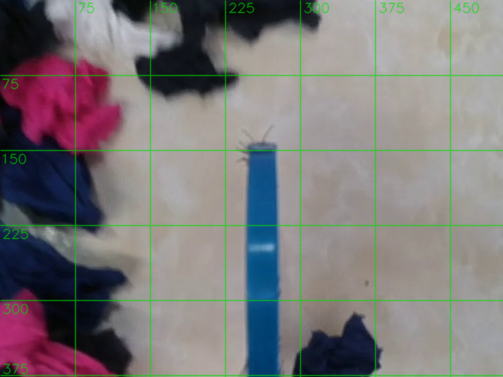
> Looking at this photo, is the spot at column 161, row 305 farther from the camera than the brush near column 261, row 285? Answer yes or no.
Yes.
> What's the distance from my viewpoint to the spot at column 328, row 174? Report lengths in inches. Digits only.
10
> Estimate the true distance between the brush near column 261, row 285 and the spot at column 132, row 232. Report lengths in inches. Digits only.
5
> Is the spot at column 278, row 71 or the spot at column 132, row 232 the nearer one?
spot at column 132, row 232
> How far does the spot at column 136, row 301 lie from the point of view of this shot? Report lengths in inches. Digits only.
9
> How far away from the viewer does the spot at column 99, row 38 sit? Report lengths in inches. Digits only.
10
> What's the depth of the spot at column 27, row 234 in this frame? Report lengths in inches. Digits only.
9
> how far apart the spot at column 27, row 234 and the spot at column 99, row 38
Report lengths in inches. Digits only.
4
